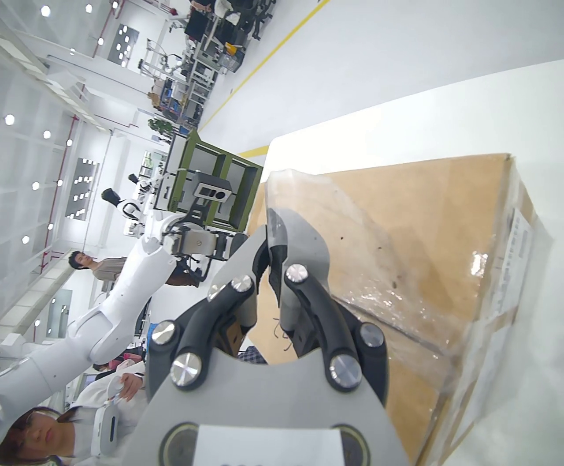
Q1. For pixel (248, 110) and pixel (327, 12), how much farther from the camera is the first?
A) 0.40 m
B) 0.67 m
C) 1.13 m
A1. C

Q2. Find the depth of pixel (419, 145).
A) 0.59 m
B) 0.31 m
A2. B

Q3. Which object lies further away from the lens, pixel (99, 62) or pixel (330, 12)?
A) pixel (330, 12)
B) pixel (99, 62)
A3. B

